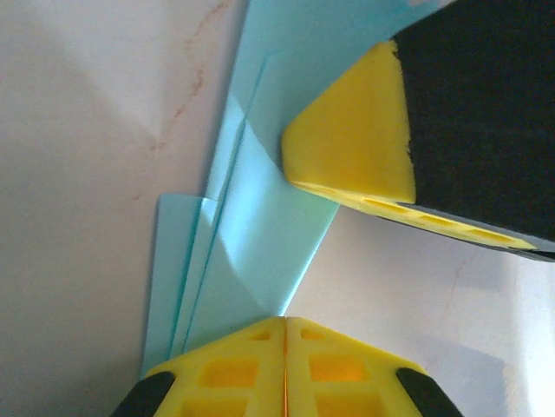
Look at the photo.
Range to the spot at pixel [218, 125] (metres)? Somewhere near 0.085 m.
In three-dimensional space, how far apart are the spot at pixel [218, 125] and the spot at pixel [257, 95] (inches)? Around 0.6 in.
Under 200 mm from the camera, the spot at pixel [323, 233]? yes
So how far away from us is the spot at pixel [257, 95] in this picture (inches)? Maybe 3.6 in.
